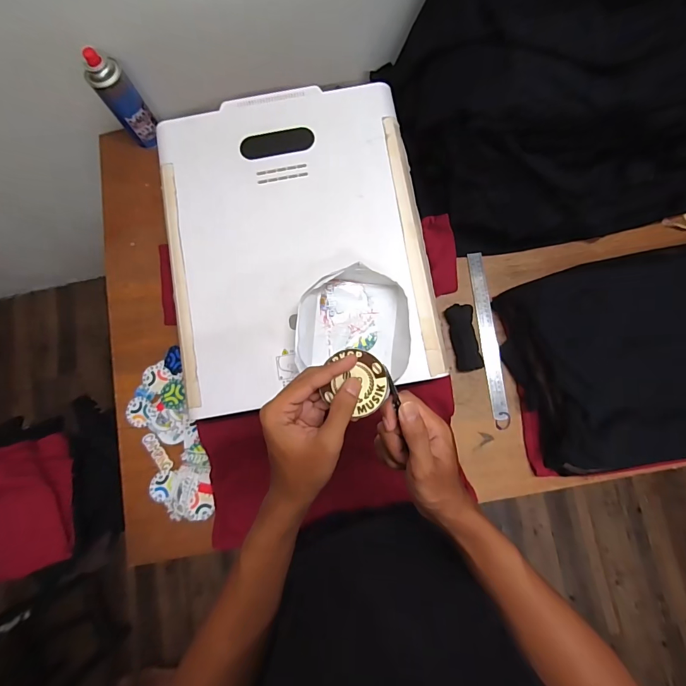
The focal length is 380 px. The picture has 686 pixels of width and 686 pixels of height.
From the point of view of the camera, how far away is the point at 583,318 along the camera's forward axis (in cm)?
63.7

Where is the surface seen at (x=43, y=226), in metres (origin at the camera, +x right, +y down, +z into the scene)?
(-1.203, -0.469, 1.523)

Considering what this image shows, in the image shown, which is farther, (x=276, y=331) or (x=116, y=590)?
(x=116, y=590)

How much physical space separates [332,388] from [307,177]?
414 mm

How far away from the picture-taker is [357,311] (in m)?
0.580

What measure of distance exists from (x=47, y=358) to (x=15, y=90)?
99.9 cm

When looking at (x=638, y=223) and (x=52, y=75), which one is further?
(x=52, y=75)

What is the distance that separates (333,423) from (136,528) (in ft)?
1.968

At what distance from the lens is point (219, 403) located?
1.877 feet

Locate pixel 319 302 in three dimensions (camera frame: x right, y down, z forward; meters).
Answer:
(-0.035, -0.062, 0.575)

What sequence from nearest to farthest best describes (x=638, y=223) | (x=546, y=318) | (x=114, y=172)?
(x=546, y=318) < (x=638, y=223) < (x=114, y=172)

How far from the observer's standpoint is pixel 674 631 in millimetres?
1359

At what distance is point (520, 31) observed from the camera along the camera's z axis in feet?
1.557

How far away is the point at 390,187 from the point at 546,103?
9.40 inches

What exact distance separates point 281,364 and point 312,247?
19.1 cm

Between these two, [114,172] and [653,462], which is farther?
[114,172]

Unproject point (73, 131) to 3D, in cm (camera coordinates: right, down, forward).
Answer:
(-104.4, -82.1, 146.6)

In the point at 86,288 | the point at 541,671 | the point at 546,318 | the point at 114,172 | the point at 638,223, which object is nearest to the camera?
the point at 541,671

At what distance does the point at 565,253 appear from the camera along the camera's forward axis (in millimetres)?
730

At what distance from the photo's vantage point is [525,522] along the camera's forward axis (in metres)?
1.409

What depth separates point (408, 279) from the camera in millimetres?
584

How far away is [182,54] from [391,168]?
0.450 meters

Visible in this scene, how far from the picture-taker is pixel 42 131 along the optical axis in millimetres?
1376
